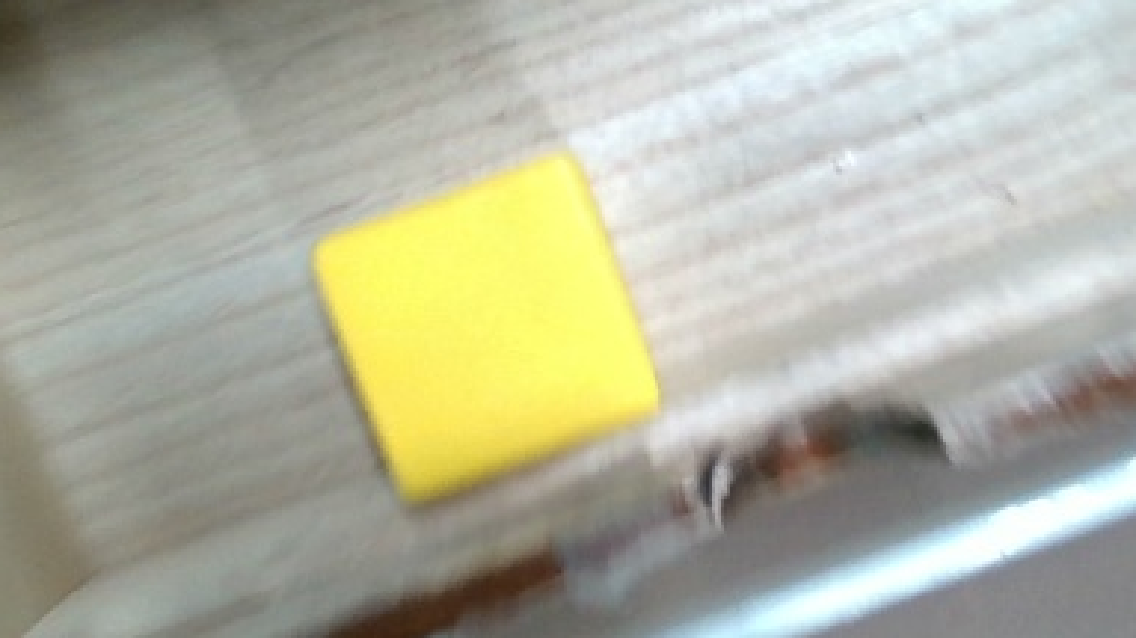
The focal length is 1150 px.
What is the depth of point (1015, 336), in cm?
21.7
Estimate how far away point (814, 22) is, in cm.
25.0
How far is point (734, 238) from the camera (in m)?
0.254
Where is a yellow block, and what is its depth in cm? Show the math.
Location: (479, 310)
Endpoints: (355, 378), (622, 278)
Size in pixels = sqrt((622 - 355)**2 + (378 - 278)**2) = 285 px
True size ~ 5.0 cm
Depth = focal length * true size / size in pixels = 1150 * 5.0 / 285 = 20.2 cm
